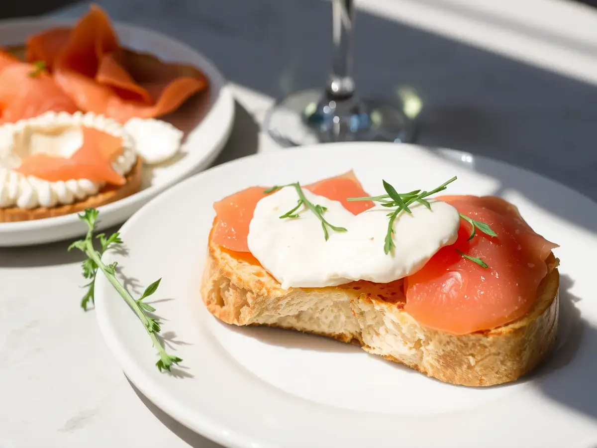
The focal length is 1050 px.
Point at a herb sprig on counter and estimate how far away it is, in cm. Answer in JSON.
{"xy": [111, 278], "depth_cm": 33.9}
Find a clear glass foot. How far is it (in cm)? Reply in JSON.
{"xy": [337, 120], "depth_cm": 47.5}
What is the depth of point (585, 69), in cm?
52.4
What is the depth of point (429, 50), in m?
0.556
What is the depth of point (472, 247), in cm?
32.6
